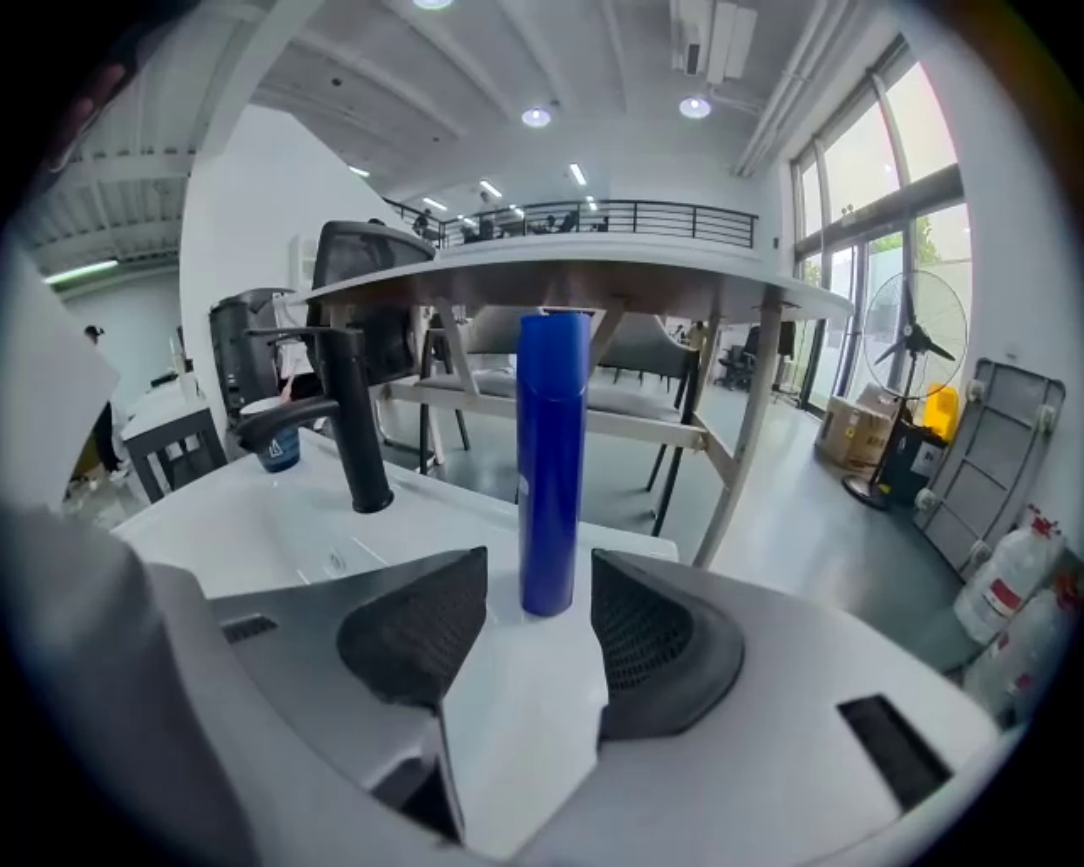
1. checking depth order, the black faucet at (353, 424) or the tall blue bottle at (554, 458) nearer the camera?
the tall blue bottle
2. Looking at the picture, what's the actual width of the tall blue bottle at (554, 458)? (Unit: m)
0.028 m
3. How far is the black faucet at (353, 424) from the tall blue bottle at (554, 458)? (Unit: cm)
19.1 cm
